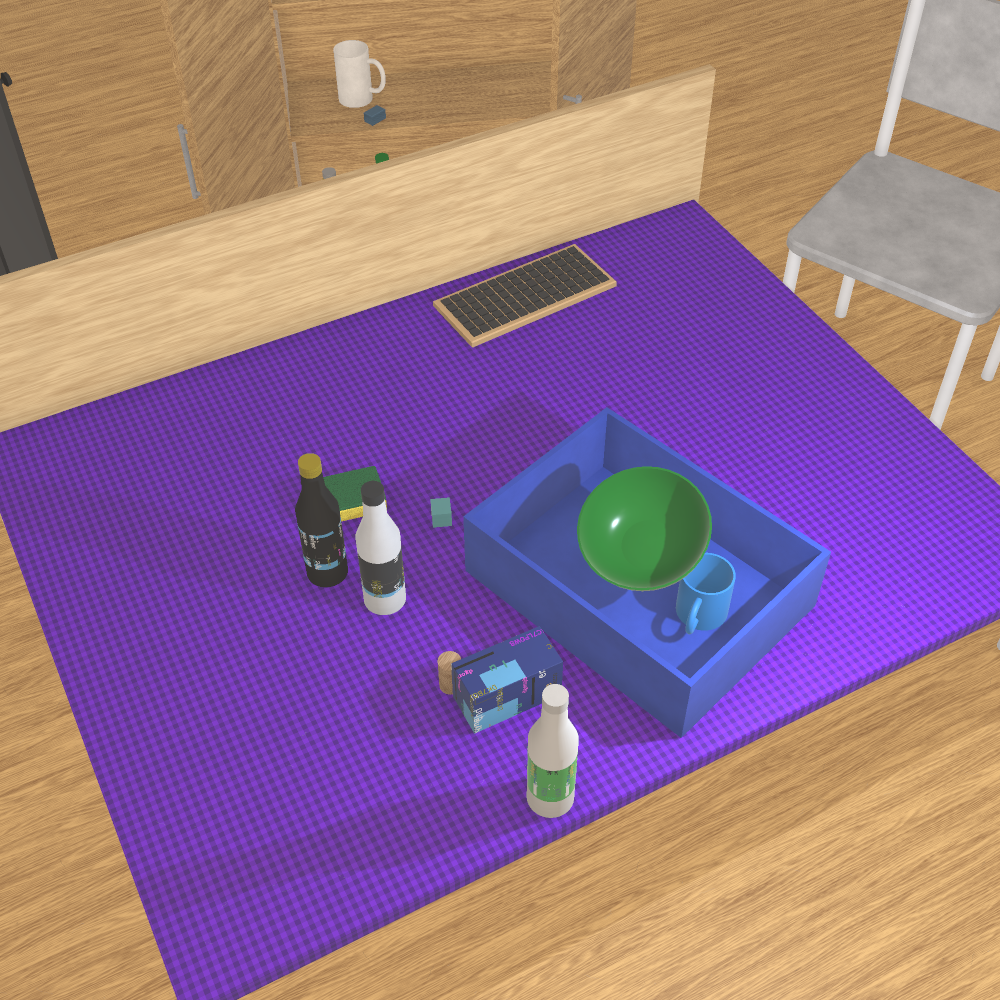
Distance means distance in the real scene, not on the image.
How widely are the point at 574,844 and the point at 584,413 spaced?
2.487ft

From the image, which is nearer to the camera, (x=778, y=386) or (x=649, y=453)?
(x=649, y=453)

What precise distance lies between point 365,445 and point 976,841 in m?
1.263

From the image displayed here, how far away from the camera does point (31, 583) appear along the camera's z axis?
185.9cm

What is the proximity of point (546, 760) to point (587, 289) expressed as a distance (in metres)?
1.023

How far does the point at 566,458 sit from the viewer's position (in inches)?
74.68

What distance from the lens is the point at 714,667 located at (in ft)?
5.329

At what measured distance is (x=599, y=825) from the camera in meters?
2.275

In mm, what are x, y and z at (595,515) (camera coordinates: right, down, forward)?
(133, 22, 1799)

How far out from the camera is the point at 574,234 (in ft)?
7.811

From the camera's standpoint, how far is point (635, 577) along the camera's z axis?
177.8 centimetres

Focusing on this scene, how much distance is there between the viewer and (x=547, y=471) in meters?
1.875

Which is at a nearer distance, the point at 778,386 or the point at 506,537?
the point at 506,537

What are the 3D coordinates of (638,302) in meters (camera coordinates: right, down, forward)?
(0.243, -0.347, 2.269)

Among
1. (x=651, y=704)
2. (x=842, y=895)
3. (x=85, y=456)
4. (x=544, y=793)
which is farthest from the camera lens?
(x=842, y=895)

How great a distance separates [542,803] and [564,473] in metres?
0.530

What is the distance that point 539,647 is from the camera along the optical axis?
1.684 metres

